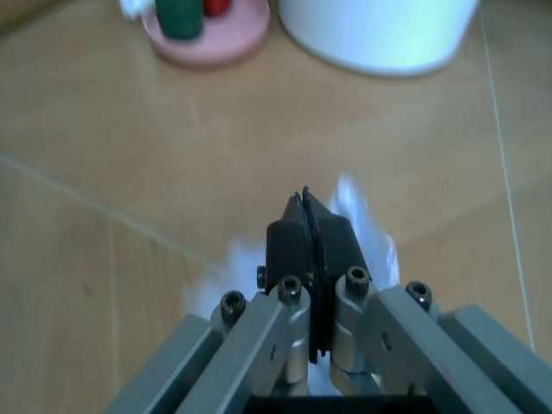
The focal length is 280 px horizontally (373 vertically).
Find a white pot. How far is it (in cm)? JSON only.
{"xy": [390, 38], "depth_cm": 41.2}
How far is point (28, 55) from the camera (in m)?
0.461
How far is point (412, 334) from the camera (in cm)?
6.7
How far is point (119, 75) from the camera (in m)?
0.437
